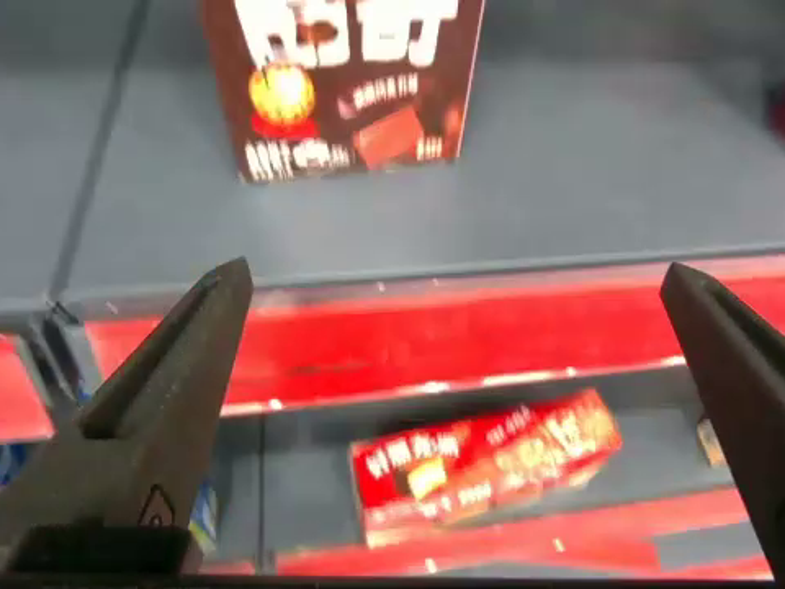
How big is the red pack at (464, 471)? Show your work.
Physical span ≈ 24.2 cm
Opposite edges: (358, 496), (619, 435)
Apparent span = √((619 - 358)² + (496 - 435)²) = 268 px
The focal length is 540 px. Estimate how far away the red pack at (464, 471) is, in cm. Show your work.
Depth = focal length × physical span / apparent span = 540 × 24.2 / 268 = 48.8 cm
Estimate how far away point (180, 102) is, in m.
0.242
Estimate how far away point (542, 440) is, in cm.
48.8
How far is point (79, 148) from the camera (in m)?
0.223
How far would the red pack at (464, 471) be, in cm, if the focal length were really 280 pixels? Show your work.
Depth = focal length × physical span / apparent span = 280 × 24.2 / 268 = 25.3 cm
